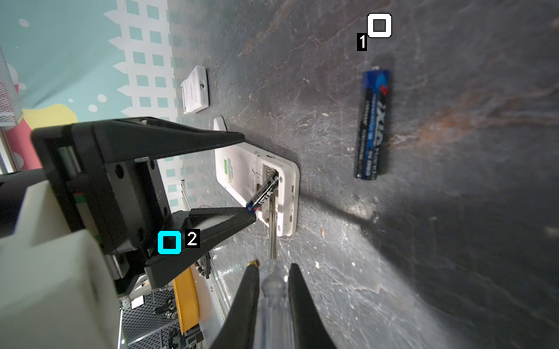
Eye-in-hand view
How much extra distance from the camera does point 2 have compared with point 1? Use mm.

Approx. 59 millimeters

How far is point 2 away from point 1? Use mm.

Approx. 170 millimeters

